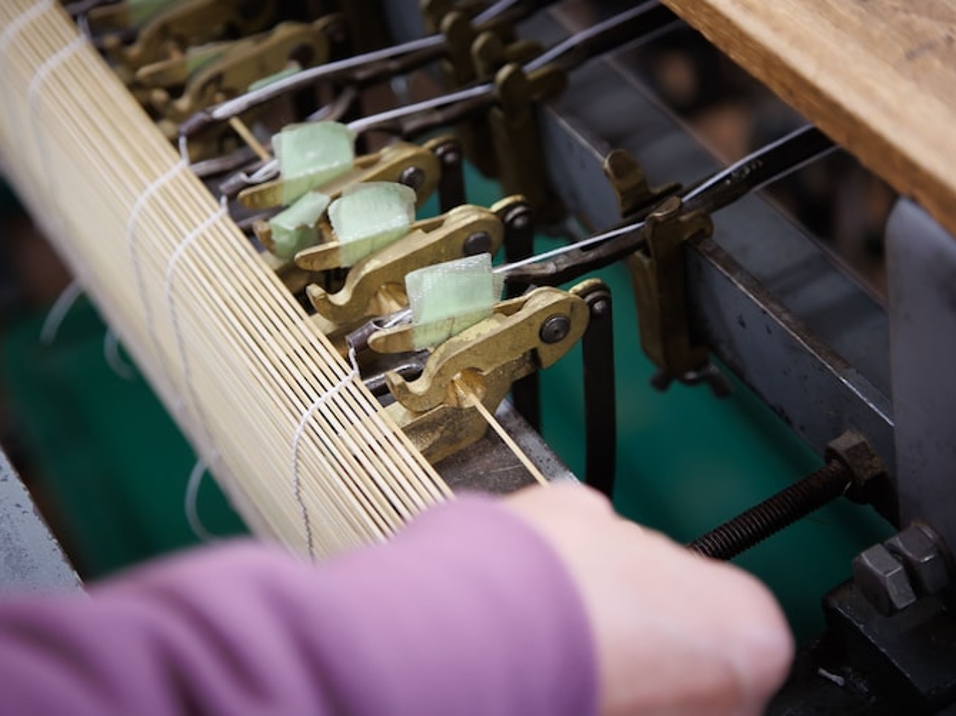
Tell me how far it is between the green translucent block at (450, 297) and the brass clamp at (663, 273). Straight line: 8.8 centimetres.
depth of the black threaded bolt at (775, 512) 59.0 centimetres from the camera.
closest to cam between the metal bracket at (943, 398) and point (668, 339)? That's the metal bracket at (943, 398).
